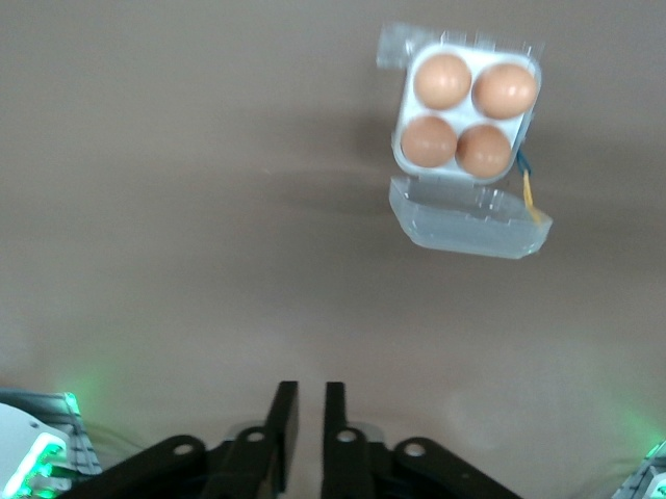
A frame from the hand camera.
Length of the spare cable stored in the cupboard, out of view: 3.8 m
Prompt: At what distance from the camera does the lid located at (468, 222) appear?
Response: 270 millimeters.

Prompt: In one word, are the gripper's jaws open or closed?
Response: Open

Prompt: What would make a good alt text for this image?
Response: A robot gripper faces an open carton of four brown eggs on a plain surface.

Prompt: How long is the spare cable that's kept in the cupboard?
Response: The spare cable in the cupboard is 3.8 m long.

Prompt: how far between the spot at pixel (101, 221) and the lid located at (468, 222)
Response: 351 millimeters.

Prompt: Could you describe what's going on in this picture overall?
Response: An open plastic carton holding four brown eggs sits on a plain greyish-brown surface, with a blue and yellow strip beside it. Black gripper fingers reach in from the bottom edge, and green lights glow in the lower corners.

